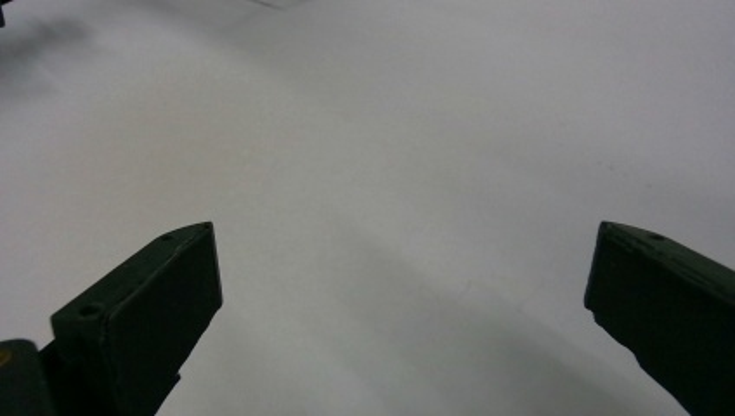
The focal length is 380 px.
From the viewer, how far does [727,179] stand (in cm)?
14.3

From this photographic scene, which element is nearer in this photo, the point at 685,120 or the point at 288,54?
the point at 685,120

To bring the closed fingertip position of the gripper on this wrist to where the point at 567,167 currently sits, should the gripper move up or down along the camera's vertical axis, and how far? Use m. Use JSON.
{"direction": "up", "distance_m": 0.024}

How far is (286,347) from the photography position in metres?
0.138

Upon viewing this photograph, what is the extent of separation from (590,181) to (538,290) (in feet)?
0.181

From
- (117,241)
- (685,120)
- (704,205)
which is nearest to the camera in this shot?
(704,205)

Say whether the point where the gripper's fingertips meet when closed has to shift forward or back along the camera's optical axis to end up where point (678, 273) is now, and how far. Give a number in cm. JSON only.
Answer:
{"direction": "back", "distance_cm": 4.6}

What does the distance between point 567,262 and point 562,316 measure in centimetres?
2.1

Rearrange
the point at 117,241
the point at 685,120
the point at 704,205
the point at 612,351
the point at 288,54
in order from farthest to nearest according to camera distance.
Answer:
the point at 288,54 > the point at 117,241 > the point at 685,120 > the point at 704,205 > the point at 612,351

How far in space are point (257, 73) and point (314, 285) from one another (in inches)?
6.55

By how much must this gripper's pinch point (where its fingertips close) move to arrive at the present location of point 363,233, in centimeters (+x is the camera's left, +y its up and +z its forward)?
(1.0, -0.4, 4.8)

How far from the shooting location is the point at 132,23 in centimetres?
34.6

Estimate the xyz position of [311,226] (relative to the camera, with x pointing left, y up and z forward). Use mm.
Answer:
(25, -8, 168)

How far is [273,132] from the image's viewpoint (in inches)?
8.36

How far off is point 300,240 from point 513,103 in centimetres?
12.5

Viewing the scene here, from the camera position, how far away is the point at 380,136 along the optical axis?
0.634 feet

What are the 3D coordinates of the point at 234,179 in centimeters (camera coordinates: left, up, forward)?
(6.8, 1.5, 19.6)

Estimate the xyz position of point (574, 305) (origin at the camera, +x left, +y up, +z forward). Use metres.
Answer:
(-0.070, -0.033, 0.127)

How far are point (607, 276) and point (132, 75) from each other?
1.081ft

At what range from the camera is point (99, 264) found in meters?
0.180

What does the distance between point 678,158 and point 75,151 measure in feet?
1.072

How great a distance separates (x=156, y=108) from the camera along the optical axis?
0.251 metres

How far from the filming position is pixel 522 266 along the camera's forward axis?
13.8 cm

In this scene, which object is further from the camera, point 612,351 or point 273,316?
point 273,316

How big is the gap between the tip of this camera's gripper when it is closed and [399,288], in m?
0.039

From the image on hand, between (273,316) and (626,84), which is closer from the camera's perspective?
(273,316)

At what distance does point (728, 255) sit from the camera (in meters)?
0.127
